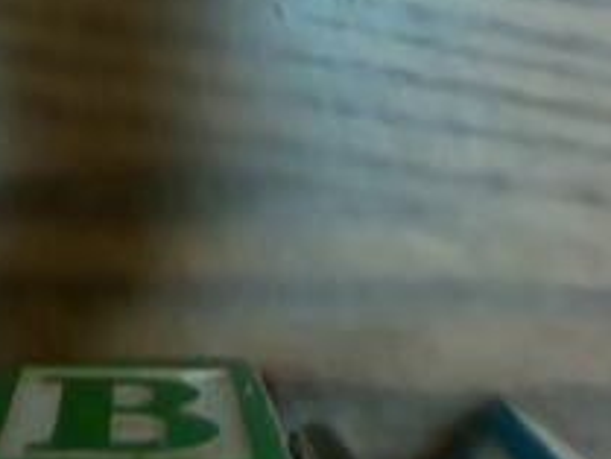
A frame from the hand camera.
Estimate the distance from the camera to point <258, 209>. Report lengths in inches. Digits only.
4.2
What's the range from the camera to point <214, 232>, in inches? Digits only.
4.2
what is distance between point <30, 106> and point <480, 375>
Report lengths in inches. Digits only.
2.3
please estimate depth for point <480, 375>
Report lengths in inches. Digits only.
4.6
I want to know how far point <30, 106> is from the camera. Report lengths in inches. Digits only.
3.9
Estimate the distance from the camera to point <299, 258>. Report lengths in inches. Digits only.
4.3
Tell me the distance from the viewpoint to point <276, 68>. Report lengths in inches. Digits only.
4.1
